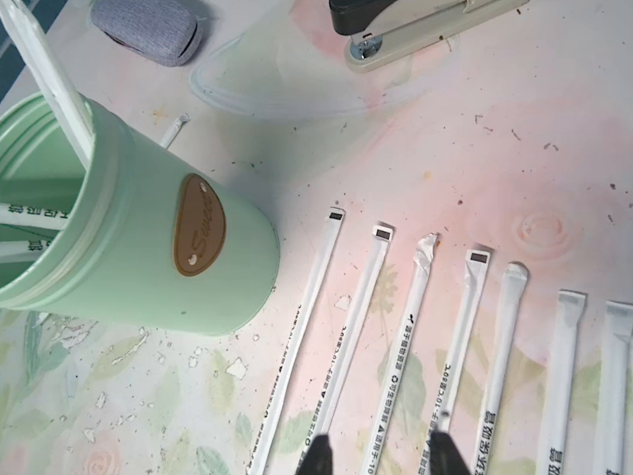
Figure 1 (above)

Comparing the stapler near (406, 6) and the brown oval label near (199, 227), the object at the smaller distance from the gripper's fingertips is the brown oval label.
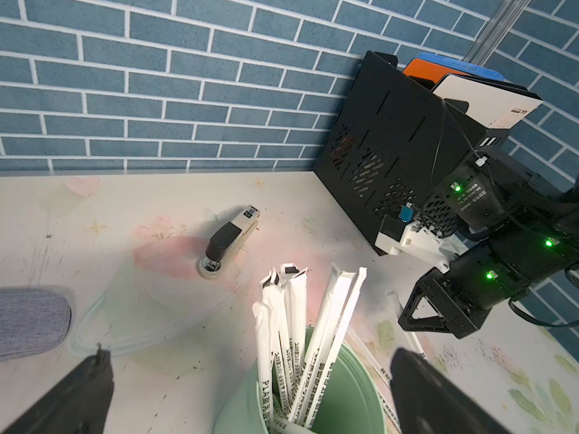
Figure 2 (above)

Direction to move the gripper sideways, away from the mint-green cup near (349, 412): left.
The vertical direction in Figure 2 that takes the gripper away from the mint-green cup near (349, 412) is up.
